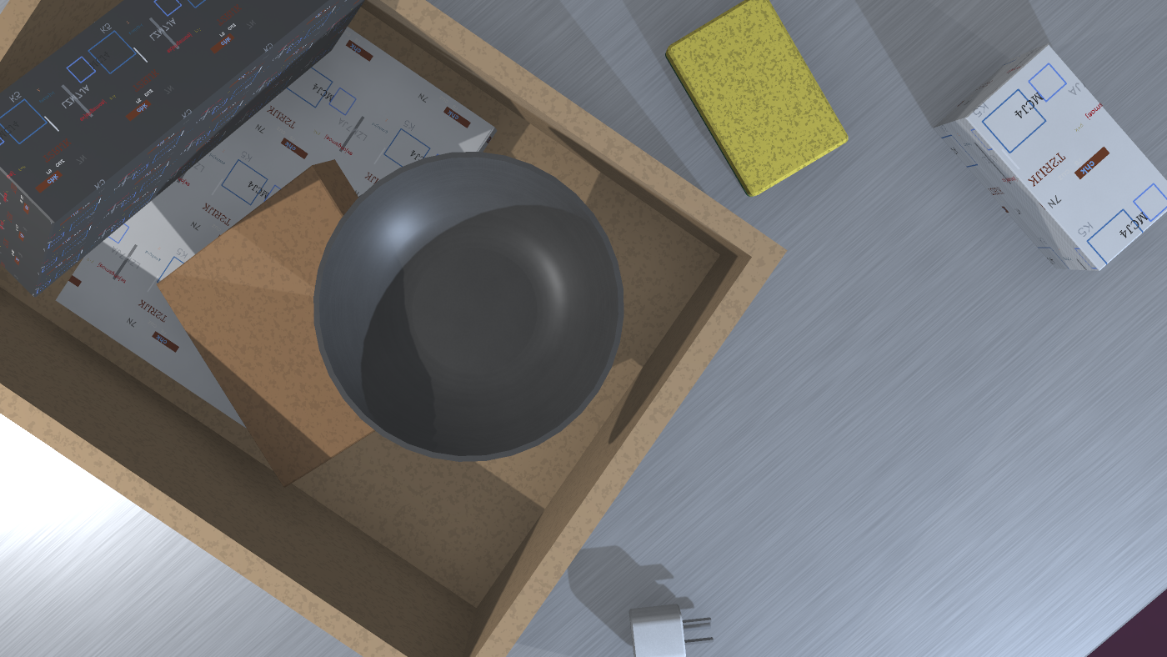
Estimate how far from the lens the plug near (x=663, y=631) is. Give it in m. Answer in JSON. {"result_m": 0.90}
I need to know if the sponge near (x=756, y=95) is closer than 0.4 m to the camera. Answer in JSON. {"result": false}
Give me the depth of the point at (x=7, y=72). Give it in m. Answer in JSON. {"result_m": 0.75}
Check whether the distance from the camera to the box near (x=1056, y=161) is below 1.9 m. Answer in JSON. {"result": true}
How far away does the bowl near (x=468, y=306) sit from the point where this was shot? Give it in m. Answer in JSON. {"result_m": 0.80}
